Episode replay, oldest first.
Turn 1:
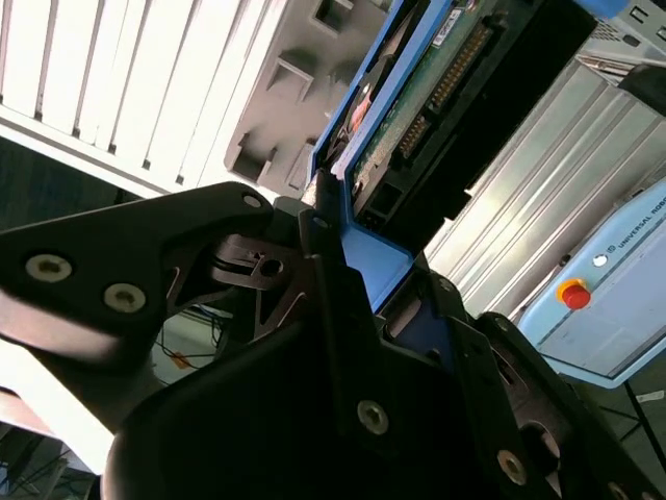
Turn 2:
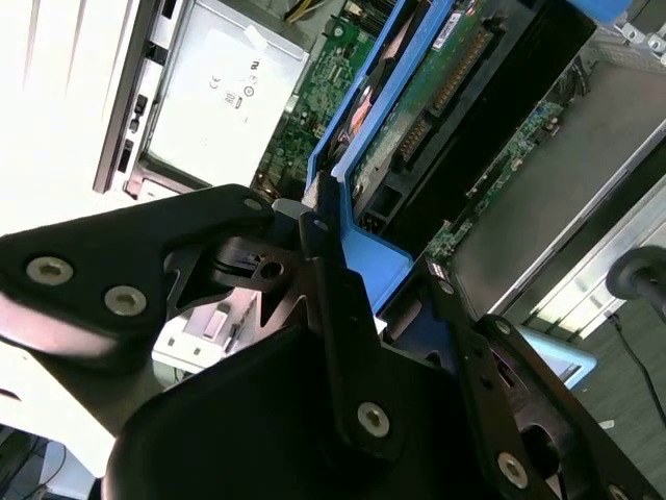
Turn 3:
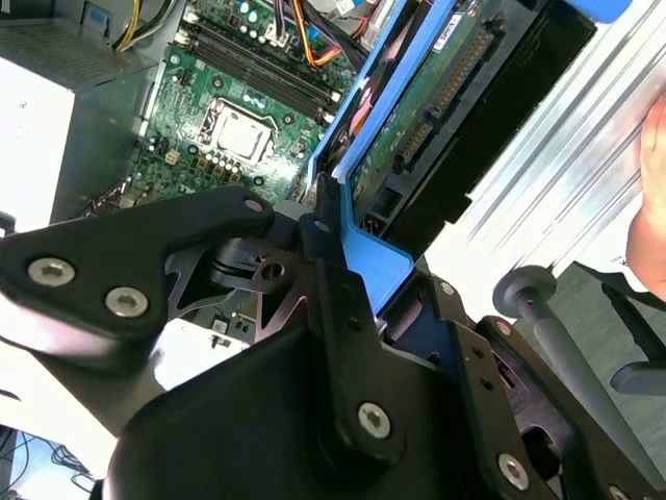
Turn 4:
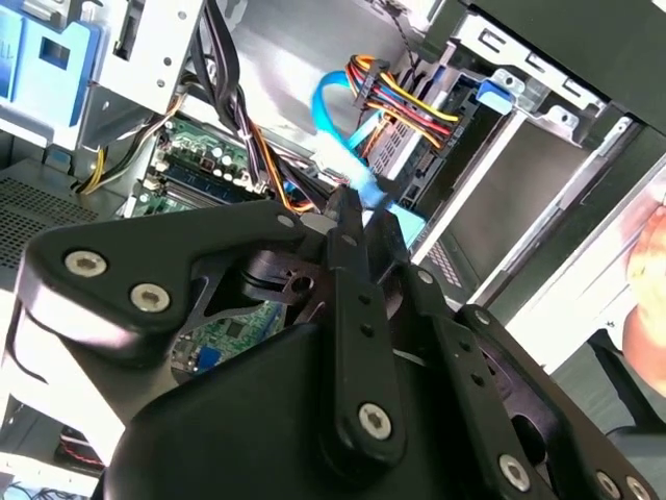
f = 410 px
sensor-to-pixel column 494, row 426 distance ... 7 centimetres
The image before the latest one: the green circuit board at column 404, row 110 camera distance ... 13 centimetres
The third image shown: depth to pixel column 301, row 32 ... 33 centimetres
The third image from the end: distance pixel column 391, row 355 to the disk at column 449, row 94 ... 8 centimetres
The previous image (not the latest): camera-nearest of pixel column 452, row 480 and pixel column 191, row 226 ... Pixel column 452, row 480
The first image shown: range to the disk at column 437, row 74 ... 12 centimetres
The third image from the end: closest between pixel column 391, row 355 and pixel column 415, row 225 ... Pixel column 391, row 355
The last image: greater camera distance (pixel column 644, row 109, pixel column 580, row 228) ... Pixel column 580, row 228
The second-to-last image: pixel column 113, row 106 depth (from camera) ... 34 centimetres
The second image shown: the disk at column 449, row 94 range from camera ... 12 centimetres
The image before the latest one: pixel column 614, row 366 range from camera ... 177 centimetres
